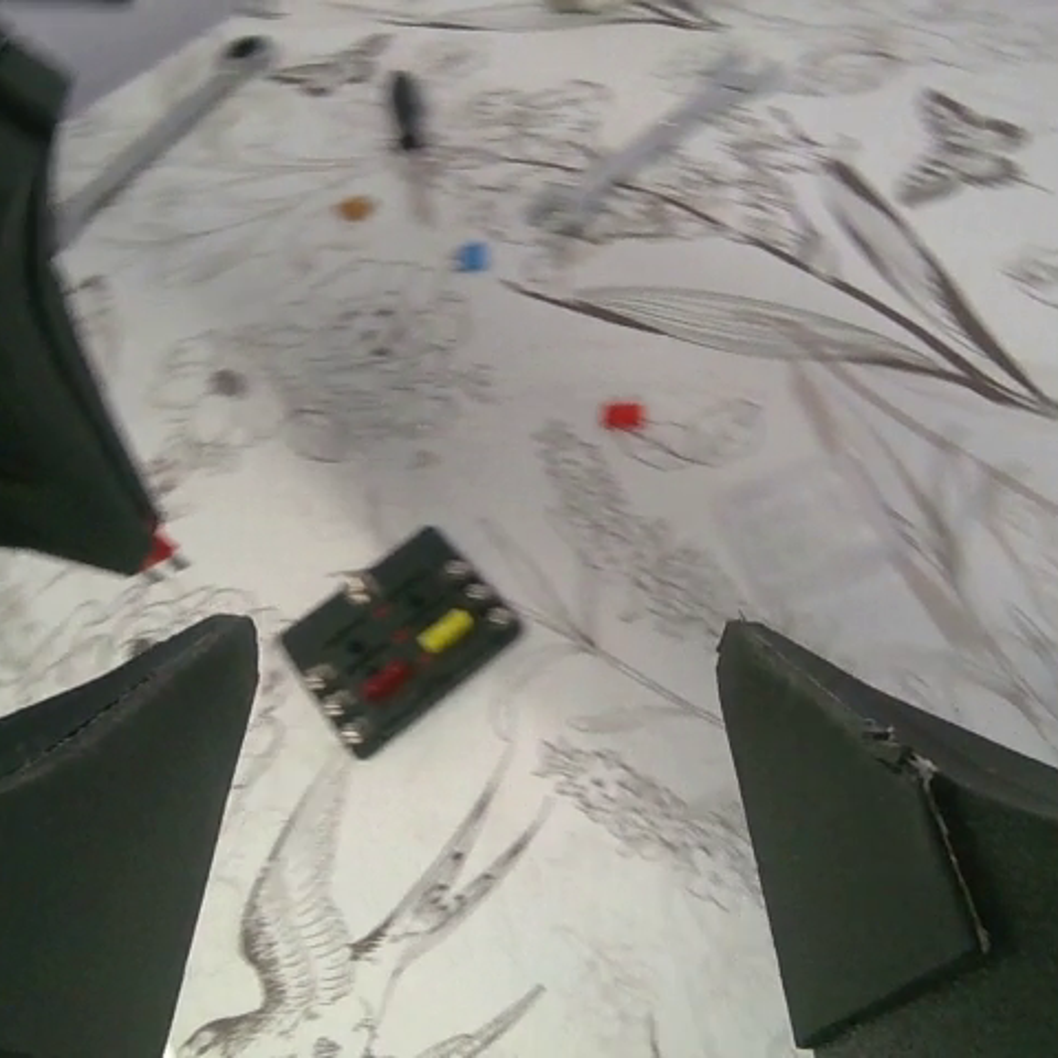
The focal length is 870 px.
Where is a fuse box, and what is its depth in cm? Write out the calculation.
Position in the image: (400, 638)
Edges: (316, 700), (479, 572)
Apparent span = sqrt((479 - 316)^2 + (700 - 572)^2) = 207 px
Actual span: about 8.6 cm
Distance from the camera = focal length * actual span / apparent span = 870 * 8.6 / 207 = 36.1 cm
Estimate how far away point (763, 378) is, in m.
0.402
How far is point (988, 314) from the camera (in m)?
0.398
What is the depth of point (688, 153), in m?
0.493
